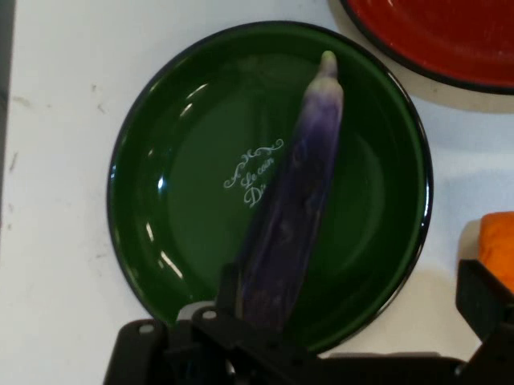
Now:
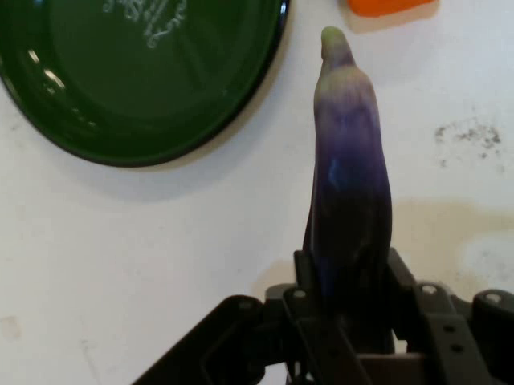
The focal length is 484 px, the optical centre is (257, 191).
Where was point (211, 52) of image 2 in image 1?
[318, 265]
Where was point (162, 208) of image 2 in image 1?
out of view
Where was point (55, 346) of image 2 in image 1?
out of view
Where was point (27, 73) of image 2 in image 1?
[135, 219]
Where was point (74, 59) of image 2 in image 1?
[182, 218]
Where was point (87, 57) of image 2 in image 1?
[196, 221]
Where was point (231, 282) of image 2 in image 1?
out of view
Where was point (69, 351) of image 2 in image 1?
out of view
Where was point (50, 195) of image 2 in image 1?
[111, 333]
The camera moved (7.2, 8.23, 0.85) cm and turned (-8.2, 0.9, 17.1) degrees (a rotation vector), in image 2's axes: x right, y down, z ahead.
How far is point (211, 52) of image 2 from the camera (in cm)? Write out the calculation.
In image 1: (318, 265)
Lens distortion: small
Corrected for the turn = (318, 265) rotated by (8.2, -0.9, -17.1) degrees = (319, 176)
Disparity in y = 176 − 52 = 124 px
Pixels from centre = 176 − 191 = -15 px
Depth = (focal length × move down − pixels from centre × move ahead) ÷ disparity = (484 × 8.23 − (-15) × 0.85) ÷ 124 = (3983.32 − (-12.75)) ÷ 124 = 3996.07 ÷ 124 = 32.2 cm
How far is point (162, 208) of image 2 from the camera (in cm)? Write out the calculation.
In image 1: out of view, so can't triangulate
Depth ≈ 35.4 cm
